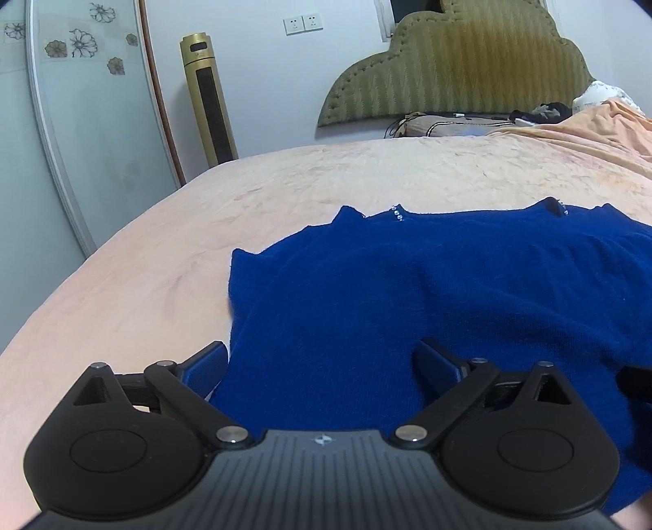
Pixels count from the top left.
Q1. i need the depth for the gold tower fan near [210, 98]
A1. 108.5 cm from the camera.

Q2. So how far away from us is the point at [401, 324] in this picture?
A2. That's 15.1 cm.

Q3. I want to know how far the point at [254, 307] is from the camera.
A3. Somewhere near 17.3 cm.

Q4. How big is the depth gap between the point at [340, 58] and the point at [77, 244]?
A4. That's about 46.7 cm.

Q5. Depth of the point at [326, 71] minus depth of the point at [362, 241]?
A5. About 102.4 cm further away.

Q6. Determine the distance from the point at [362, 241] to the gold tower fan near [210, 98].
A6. Approximately 122.6 cm.

